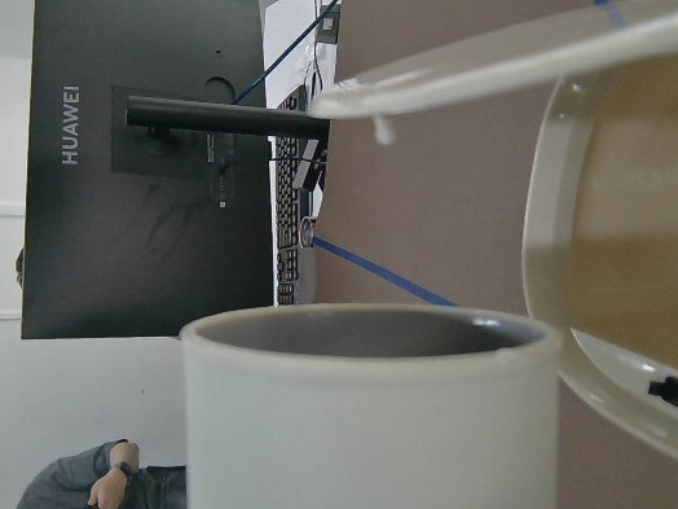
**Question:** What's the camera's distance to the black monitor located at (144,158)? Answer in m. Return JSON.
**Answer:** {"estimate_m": 0.782}

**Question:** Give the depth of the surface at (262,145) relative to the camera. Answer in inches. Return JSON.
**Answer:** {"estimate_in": 34.0}

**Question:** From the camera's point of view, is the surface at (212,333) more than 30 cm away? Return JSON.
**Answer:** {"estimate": false}

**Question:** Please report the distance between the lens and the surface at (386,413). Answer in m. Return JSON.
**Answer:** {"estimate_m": 0.110}

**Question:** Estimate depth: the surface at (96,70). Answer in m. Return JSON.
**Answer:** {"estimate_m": 0.780}

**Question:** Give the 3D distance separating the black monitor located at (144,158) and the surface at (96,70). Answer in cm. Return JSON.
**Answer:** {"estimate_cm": 13.2}

